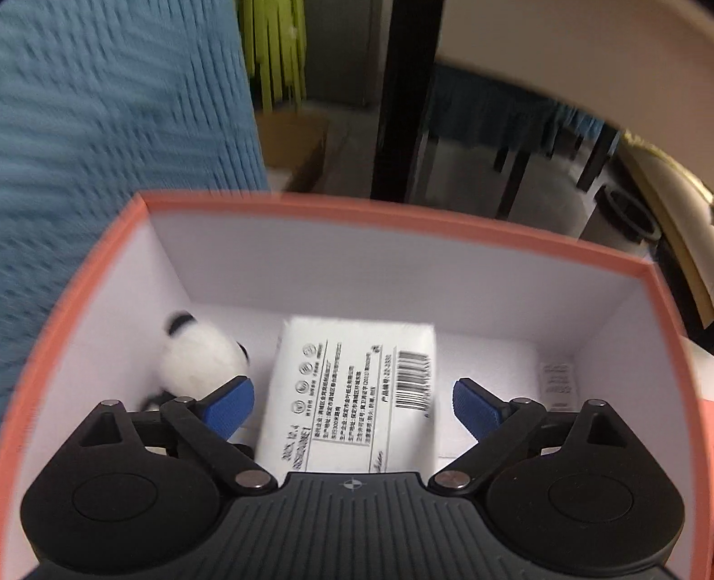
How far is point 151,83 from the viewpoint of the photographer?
0.445ft

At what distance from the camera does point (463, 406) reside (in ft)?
0.420

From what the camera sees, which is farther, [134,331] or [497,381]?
[497,381]

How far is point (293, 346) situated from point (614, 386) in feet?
0.744

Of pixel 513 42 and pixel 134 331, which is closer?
pixel 134 331

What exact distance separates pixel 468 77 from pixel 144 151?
91.8 cm

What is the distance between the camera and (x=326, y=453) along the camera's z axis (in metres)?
0.145

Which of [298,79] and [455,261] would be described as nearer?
[455,261]

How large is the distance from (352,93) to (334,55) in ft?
0.721

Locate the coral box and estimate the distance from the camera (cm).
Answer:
(401, 223), 18.4 cm

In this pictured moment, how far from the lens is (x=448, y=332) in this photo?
24.9cm

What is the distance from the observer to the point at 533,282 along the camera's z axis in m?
0.199

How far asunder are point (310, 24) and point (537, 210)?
1.300m

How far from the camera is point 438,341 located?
24.6 cm

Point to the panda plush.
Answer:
(197, 358)

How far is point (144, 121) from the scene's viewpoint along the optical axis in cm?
14.3

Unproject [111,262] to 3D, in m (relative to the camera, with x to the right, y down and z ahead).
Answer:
(-0.138, -0.017, 0.154)

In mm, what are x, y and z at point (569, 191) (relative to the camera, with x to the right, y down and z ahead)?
(926, -437, 1226)

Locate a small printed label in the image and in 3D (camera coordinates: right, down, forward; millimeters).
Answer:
(557, 381), at (160, 72, 229)

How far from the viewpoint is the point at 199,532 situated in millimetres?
40
